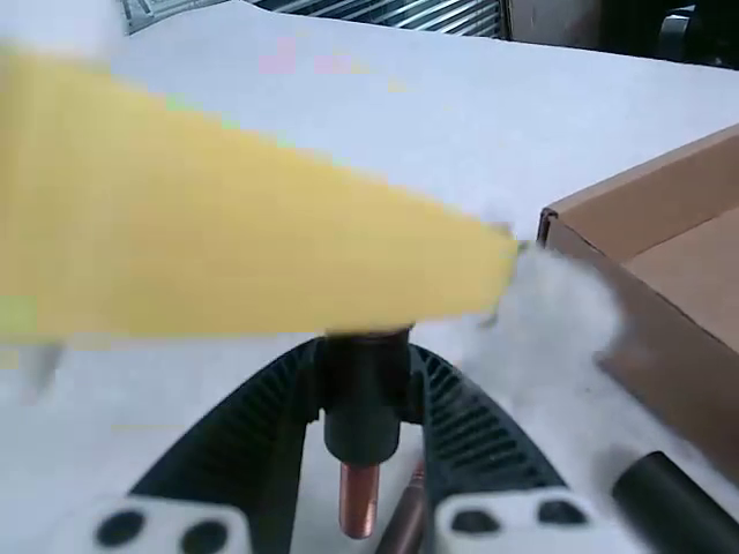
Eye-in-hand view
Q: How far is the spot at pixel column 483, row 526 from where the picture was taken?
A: 7.5 cm.
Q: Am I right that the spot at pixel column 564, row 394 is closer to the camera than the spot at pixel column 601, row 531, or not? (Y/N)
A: N.
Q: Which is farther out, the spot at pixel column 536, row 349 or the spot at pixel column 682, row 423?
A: The spot at pixel column 536, row 349.
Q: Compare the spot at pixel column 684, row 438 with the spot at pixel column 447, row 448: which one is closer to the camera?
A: The spot at pixel column 447, row 448.
